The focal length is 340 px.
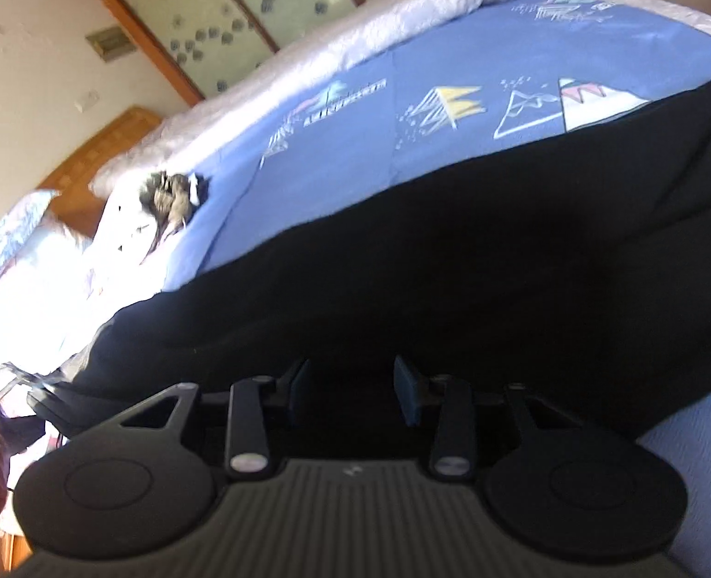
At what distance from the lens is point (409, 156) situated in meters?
0.282

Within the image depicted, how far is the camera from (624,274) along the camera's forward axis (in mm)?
111

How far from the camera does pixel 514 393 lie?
8.3 cm

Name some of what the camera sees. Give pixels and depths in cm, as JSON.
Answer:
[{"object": "blue patterned bedspread", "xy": [339, 143], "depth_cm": 38.9}, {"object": "black pants", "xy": [451, 263], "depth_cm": 15.0}]

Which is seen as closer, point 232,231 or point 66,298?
point 232,231

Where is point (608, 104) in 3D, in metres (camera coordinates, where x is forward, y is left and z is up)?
(0.179, -0.192, 0.140)

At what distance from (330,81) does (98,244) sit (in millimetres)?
615

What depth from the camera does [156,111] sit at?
1.688 meters

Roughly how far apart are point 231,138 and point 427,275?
885 millimetres

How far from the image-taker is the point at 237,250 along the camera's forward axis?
1.142 feet

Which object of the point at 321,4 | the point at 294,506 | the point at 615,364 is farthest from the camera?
the point at 321,4

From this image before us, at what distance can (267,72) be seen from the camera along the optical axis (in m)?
1.035

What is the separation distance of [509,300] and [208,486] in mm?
121

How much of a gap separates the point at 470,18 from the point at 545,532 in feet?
2.623

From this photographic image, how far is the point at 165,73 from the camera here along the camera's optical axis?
176.5cm

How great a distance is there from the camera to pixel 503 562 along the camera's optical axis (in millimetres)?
33

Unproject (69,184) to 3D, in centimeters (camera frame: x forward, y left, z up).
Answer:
(106.5, 126.2, 45.9)
